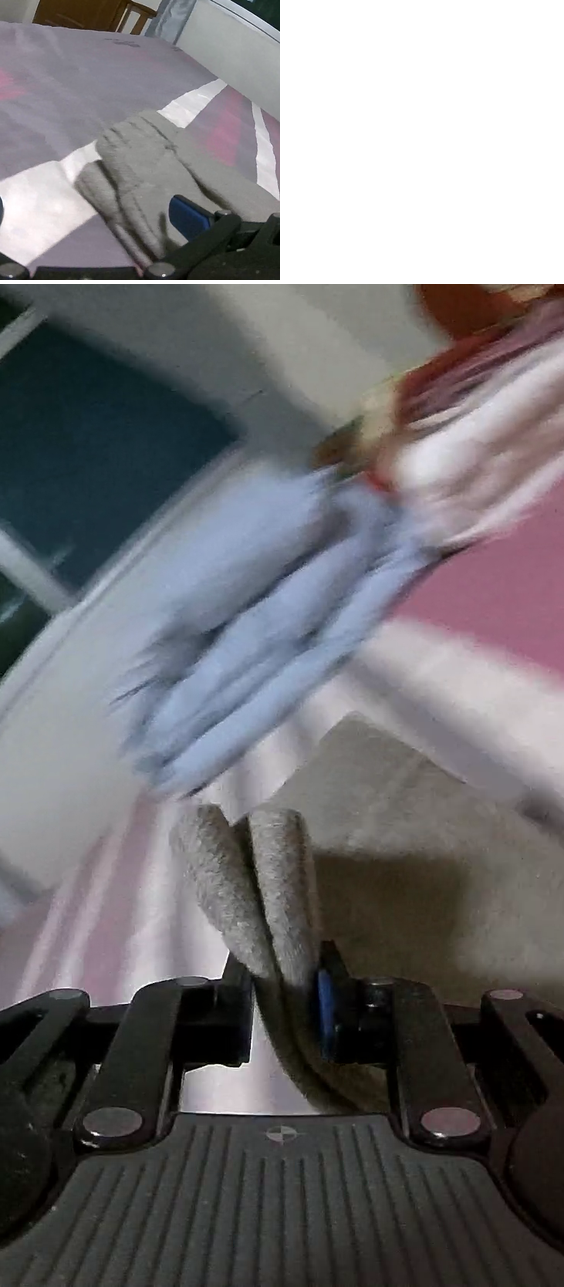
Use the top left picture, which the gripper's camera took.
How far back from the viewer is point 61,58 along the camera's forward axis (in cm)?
38.8

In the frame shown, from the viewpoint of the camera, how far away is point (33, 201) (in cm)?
15.4

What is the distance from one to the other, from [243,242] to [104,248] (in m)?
0.098

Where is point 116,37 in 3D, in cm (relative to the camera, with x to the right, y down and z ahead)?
(-6.3, -30.7, 72.5)

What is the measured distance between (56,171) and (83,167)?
0.070ft

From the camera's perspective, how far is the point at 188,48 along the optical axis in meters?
1.717

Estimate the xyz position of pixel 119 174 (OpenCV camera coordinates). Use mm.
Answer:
(-14, 24, 178)

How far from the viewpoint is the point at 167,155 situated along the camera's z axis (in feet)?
0.748

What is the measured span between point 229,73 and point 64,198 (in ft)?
5.664

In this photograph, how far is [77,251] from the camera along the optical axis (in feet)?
0.476

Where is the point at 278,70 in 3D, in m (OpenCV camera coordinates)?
(0.993, -0.468, 1.555)

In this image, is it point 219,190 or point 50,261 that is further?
point 219,190

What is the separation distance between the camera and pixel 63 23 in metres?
1.918

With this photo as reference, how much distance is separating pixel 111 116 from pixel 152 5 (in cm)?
165.6

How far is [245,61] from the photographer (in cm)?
161.5

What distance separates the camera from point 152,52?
2.678 feet

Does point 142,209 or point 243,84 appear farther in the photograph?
point 243,84

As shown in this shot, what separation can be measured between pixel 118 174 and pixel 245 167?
30.0 centimetres

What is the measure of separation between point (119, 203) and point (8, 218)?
7.4 centimetres

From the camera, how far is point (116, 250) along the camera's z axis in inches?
6.35

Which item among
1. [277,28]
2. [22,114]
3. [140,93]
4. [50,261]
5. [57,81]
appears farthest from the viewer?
[277,28]

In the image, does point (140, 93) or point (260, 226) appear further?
point (140, 93)

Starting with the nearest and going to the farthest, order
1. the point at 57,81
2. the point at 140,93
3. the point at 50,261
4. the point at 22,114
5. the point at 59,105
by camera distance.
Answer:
the point at 50,261
the point at 22,114
the point at 59,105
the point at 57,81
the point at 140,93
